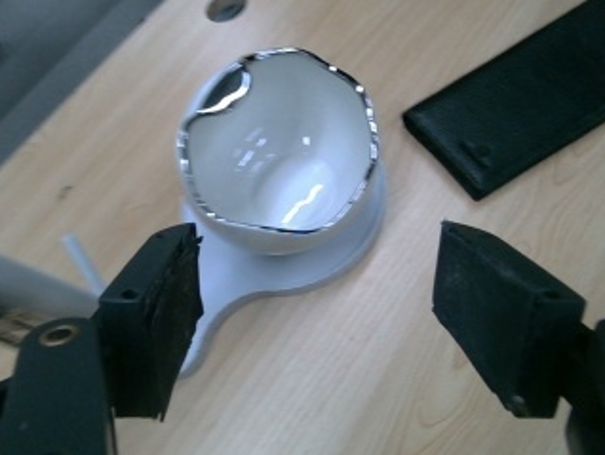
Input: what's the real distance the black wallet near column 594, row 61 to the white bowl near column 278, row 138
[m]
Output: Roughly 0.247 m in a straight line.
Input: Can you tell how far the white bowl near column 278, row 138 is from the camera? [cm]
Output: It's 33.2 cm away.
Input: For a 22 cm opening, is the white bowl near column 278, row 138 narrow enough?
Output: yep
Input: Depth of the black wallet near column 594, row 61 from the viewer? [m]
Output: Roughly 0.312 m from the viewpoint.
